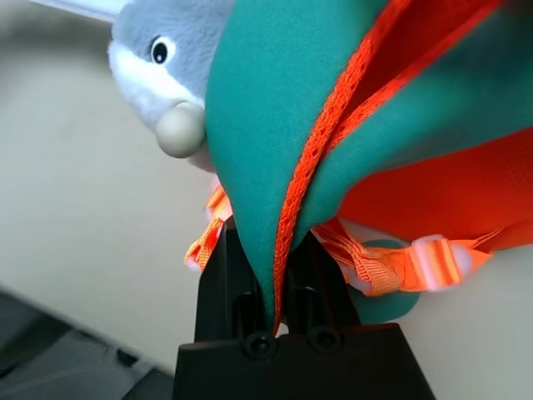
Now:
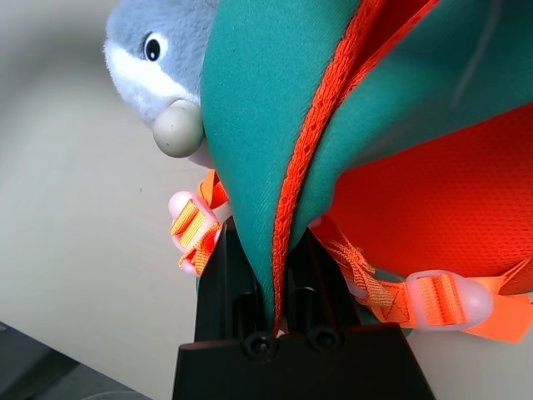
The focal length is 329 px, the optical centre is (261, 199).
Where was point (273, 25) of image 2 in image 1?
moved
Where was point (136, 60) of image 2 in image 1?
moved
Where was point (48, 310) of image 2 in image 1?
[57, 271]
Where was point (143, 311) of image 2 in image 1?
[150, 275]
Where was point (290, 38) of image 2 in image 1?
moved
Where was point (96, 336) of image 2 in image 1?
[103, 297]
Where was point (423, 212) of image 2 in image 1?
[423, 189]
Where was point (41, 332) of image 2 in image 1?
[49, 292]
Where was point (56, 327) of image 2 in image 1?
[64, 287]
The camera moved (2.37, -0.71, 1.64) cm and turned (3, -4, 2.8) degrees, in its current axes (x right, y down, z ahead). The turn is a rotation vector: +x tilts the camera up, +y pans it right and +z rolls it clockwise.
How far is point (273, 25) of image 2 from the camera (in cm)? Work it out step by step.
Same point in image 1: it moved, so can't triangulate
Depth: about 7.3 cm
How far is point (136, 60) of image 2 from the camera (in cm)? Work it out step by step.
Same point in image 1: it moved, so can't triangulate
Depth: about 10.2 cm
